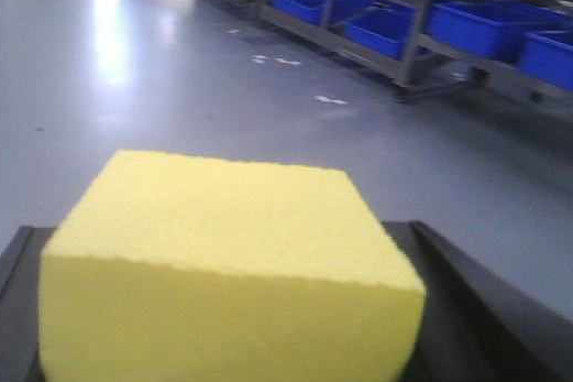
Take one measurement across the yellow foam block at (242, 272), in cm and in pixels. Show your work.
Physical span ≈ 5.5 cm
Endpoints: (40, 272), (418, 272)
Apparent span = 418 − 40 = 378 px
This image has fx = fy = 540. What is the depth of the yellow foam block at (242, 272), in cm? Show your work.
Depth = focal length × physical span / apparent span = 540 × 5.5 / 378 = 7.9 cm
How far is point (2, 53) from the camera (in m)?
2.895
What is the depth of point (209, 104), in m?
2.618
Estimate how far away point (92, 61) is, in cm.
295.5
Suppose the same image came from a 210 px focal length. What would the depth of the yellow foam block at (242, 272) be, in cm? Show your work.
Depth = focal length × physical span / apparent span = 210 × 5.5 / 378 = 3.1 cm
